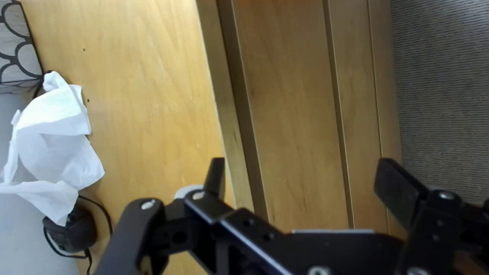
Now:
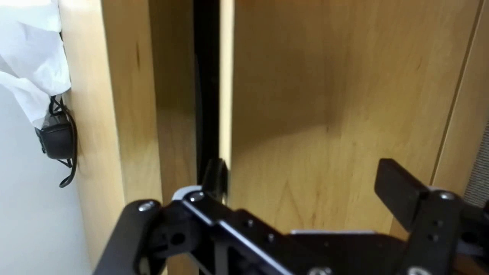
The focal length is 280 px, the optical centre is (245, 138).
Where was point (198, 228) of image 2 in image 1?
on the gripper
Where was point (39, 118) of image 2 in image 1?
[65, 215]
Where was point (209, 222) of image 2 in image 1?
on the gripper
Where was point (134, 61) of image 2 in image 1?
[235, 139]
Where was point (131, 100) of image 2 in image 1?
[237, 163]
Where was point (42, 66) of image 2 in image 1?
[67, 167]
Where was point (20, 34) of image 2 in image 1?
[43, 144]
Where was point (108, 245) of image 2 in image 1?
on the gripper
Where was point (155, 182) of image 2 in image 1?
hidden
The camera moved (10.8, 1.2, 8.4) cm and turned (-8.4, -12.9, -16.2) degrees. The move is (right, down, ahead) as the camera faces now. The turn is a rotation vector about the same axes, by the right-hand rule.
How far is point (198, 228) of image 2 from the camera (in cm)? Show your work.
Same point in image 1: it moves with the camera, so can't triangulate
Depth by eye ≈ 11.2 cm
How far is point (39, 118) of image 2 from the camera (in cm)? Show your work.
Same point in image 1: (65, 215)
Lens distortion: small
With the camera's turn undone = (65, 215) rotated by (8.4, 12.9, 16.2) degrees = (139, 129)
Shift in x = 139 - 39 = 100 px
Pixels from centre = 139 - 245 = -106 px
Depth = (focal length * move right - pixels from centre * move ahead) / shift = (280 * 10.8 - (-106) * 8.4) / 100 = (3024 - (-890.4)) / 100 = 3914.4 / 100 = 39.1 cm
